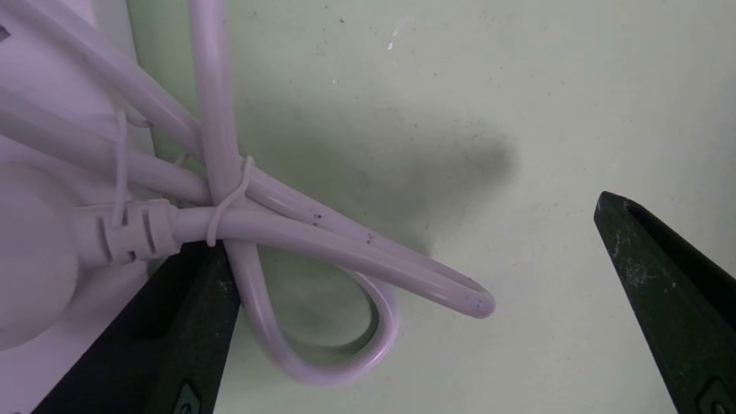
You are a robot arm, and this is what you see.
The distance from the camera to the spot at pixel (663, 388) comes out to 176 millimeters.
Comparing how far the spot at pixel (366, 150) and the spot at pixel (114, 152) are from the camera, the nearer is the spot at pixel (114, 152).
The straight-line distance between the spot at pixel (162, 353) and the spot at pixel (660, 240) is 101 millimeters.
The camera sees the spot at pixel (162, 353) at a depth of 72 millimeters.
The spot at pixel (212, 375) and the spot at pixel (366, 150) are 67 millimeters apart.
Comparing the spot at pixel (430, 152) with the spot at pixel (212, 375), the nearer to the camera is the spot at pixel (212, 375).
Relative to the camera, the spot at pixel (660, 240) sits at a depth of 95 millimeters.
